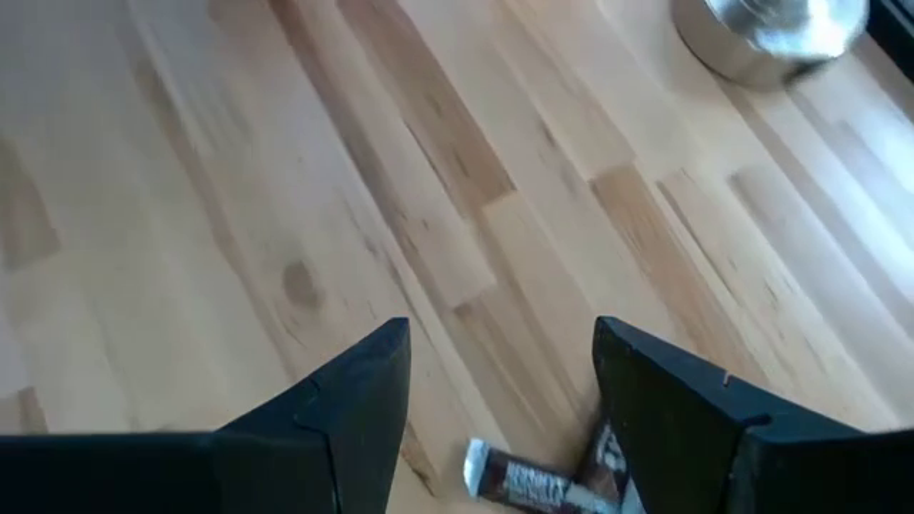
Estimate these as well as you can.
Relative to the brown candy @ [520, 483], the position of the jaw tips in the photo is higher.
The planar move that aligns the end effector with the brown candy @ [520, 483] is 1.9cm right and 15.2cm down.
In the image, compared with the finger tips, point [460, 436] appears lower.
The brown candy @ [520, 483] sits 25.7cm from the camera.
